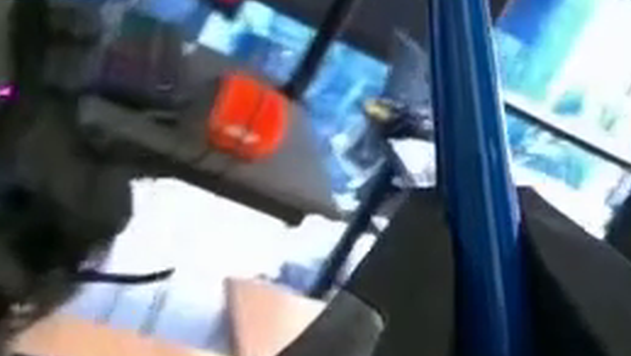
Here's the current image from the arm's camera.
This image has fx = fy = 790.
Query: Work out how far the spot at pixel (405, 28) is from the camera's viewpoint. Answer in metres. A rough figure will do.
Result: 3.6 m
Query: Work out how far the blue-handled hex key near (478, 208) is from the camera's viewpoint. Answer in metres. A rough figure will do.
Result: 0.1 m
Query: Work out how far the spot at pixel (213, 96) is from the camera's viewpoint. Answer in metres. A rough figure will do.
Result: 1.3 m
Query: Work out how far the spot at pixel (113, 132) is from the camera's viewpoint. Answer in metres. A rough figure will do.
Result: 1.1 m
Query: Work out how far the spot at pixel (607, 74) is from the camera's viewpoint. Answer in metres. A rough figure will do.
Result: 4.0 m
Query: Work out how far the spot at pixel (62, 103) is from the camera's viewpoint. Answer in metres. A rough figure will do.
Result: 0.7 m
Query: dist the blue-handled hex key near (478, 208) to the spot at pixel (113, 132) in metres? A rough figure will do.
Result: 1.1 m
